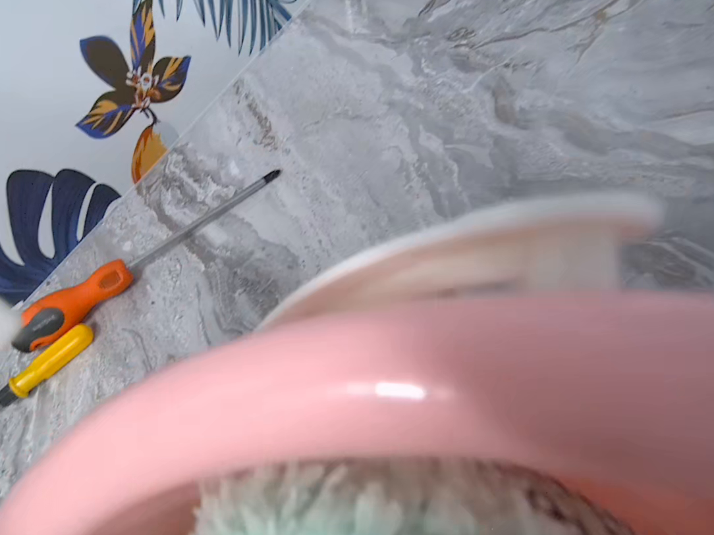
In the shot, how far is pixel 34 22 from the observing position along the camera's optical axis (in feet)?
1.03

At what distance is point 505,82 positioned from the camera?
38.7 centimetres

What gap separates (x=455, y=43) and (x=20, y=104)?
14.63 inches

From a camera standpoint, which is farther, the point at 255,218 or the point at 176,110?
the point at 176,110

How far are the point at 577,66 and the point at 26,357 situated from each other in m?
0.47

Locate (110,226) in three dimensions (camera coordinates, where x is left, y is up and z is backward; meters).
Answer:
(0.235, 0.038, -0.384)

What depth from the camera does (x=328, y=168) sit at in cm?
37.4

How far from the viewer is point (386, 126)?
386 millimetres

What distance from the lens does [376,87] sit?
0.41m

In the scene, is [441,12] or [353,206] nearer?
[353,206]

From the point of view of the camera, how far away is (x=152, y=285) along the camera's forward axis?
33.9cm

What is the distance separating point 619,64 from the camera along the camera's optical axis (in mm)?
377

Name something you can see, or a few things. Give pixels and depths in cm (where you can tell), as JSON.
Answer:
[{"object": "round pink plastic bucket", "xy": [315, 388]}, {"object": "orange-handled screwdriver", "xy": [76, 303], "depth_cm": 31.3}, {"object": "yellow-handled screwdriver", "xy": [48, 364], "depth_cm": 29.3}]

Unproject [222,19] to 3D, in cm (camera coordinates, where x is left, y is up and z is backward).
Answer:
(14.5, 24.6, -46.6)

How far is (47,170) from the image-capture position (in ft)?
1.15

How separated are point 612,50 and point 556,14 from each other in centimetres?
5.8

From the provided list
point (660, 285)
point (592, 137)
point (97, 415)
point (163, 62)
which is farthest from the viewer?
point (163, 62)

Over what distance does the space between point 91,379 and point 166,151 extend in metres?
0.25
